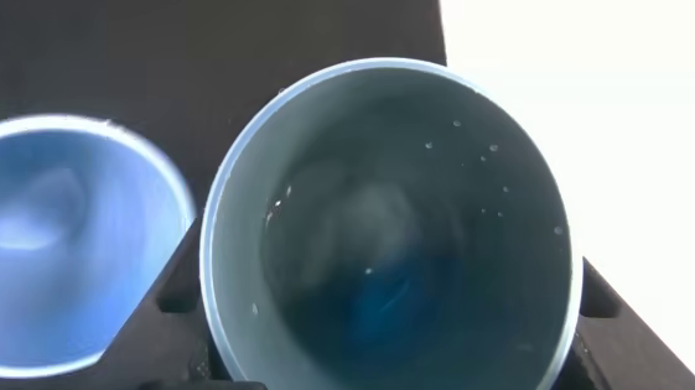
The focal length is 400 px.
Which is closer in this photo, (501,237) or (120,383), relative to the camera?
(120,383)

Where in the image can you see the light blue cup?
[48,239]

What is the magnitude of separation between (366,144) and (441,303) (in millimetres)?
52

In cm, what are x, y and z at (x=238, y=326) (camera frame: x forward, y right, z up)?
(8.0, -2.2, -2.7)

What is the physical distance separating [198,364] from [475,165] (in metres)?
0.073

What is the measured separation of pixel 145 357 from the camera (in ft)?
0.228

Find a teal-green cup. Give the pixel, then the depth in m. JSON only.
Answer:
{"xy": [389, 228], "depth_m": 0.139}

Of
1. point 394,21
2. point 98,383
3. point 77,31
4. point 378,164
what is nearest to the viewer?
point 98,383

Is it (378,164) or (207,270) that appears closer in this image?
(207,270)

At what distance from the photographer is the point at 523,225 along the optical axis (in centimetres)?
8.9

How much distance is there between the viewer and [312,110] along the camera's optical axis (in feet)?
0.286

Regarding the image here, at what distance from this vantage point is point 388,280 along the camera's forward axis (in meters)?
0.141

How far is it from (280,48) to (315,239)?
18.0 centimetres

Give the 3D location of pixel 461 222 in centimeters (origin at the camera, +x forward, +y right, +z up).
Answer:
(11.3, 3.2, -0.8)

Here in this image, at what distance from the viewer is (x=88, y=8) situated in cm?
19.4

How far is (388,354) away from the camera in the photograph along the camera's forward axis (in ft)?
0.379

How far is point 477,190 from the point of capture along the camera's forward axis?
0.101m

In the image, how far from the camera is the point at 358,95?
88 mm

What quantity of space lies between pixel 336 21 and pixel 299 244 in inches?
8.81
